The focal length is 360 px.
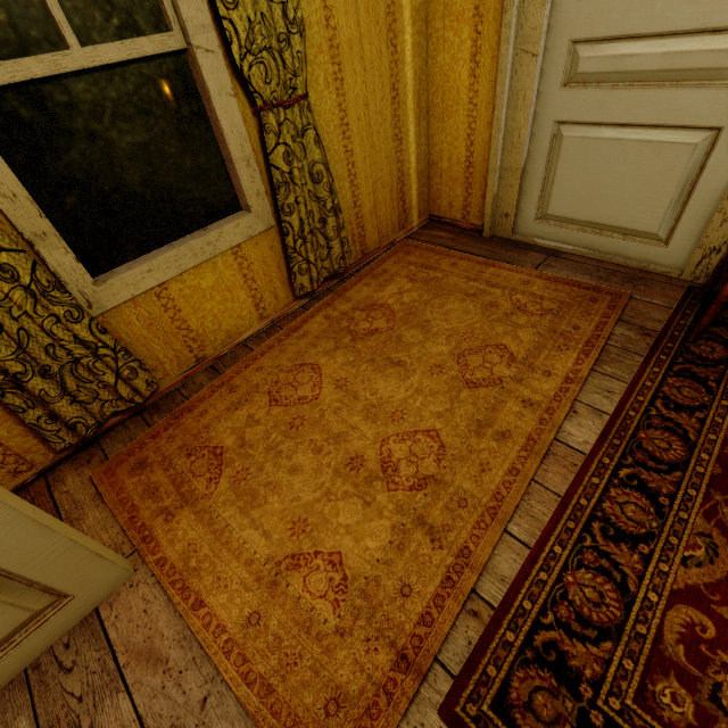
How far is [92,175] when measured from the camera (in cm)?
155

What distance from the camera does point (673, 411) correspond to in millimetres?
1581

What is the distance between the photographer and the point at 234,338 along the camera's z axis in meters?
2.29

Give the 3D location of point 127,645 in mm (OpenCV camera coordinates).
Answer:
(-807, 963, 1245)

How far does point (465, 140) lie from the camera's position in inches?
103

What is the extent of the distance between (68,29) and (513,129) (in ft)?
7.59

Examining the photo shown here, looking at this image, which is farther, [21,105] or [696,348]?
[696,348]

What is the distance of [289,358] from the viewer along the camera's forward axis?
7.09ft

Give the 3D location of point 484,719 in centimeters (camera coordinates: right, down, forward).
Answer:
(33, 97, 100)

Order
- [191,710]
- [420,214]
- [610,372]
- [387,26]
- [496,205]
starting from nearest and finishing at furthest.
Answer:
[191,710], [610,372], [387,26], [496,205], [420,214]

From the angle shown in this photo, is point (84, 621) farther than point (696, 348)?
No

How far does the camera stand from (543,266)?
2.51 meters

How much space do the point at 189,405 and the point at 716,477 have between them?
2373mm

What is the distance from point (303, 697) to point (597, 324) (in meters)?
2.12

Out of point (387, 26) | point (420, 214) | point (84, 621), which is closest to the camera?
point (84, 621)

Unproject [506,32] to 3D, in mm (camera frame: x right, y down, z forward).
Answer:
(807, -1875, 2059)

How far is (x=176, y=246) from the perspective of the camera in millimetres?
1840

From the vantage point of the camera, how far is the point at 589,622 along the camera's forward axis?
3.65ft

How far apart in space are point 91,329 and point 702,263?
322 centimetres

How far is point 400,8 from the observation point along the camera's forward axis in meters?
2.18

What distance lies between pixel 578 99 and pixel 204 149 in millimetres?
2098

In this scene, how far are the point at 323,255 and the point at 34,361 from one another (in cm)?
159

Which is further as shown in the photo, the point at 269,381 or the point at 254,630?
the point at 269,381
